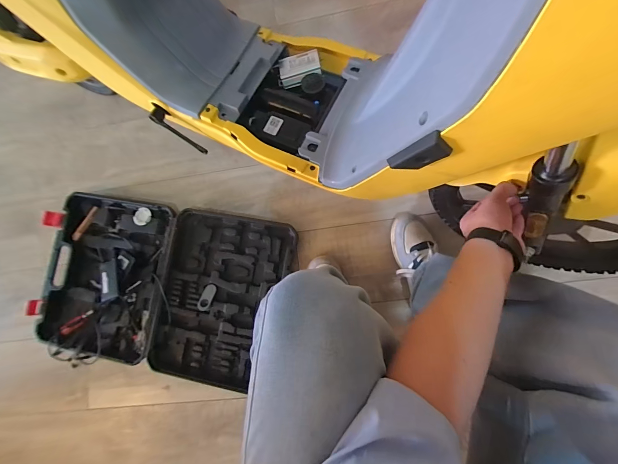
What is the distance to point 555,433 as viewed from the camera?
0.27 metres

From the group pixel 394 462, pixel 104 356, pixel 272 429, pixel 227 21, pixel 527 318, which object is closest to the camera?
pixel 394 462

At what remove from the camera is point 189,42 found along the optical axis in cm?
52.9

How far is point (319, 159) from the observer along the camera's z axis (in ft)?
1.68

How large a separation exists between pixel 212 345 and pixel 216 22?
68.7 centimetres

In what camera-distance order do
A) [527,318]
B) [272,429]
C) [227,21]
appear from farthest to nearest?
[227,21]
[527,318]
[272,429]

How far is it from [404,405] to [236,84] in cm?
55.9

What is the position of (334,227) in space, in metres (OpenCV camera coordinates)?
(0.065, -0.011, 0.793)

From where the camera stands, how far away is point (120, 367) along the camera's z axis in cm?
77.0

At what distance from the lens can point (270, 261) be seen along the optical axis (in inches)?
30.66

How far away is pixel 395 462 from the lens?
21.6 cm

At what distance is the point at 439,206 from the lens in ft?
2.12

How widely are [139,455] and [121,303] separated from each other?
393 millimetres

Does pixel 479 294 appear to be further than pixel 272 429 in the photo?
Yes

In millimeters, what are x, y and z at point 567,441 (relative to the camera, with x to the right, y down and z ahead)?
(215, 174, 256)

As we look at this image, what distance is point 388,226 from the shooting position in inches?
30.26

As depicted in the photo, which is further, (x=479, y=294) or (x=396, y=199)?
(x=396, y=199)

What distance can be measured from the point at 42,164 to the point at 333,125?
87.3cm

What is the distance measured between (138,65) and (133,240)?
0.48 meters

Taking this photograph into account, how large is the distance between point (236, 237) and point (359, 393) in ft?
1.97

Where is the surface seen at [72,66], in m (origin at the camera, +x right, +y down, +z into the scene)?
(-0.495, -0.347, 0.647)

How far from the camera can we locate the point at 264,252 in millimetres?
787

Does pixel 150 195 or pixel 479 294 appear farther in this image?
pixel 150 195
